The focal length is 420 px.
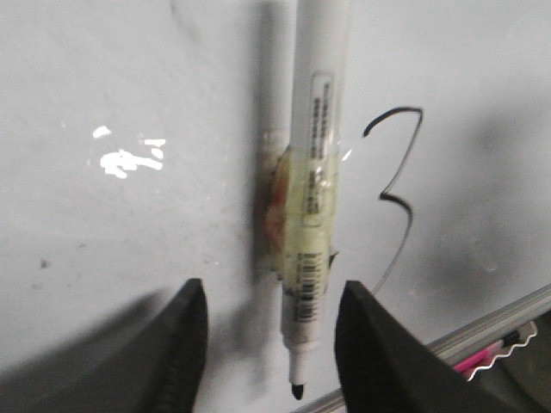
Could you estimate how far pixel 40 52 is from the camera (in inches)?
3.79

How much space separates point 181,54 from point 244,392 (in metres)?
0.12

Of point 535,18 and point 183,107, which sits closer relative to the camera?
point 183,107

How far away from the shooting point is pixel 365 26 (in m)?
0.15

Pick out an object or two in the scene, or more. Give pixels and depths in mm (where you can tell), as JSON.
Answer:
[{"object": "pink pen", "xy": [471, 360]}, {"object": "rail", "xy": [499, 327], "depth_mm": 276}]

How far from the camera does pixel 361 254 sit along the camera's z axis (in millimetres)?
176

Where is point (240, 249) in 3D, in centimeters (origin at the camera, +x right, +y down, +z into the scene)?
(-1.2, 2.0, 13.9)

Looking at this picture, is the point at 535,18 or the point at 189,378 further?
the point at 535,18

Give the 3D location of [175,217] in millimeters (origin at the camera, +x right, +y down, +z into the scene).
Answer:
(-29, 8, 124)

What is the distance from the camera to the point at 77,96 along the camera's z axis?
0.10m

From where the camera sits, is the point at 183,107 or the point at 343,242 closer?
the point at 183,107

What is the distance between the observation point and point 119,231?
0.12 meters

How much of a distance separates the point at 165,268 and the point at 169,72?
5.6 centimetres

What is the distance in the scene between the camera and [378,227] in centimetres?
17.9

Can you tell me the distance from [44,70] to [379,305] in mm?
93

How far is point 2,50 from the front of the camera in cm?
9.2

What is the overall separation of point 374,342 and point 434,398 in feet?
0.06

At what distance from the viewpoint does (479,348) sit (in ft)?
0.86
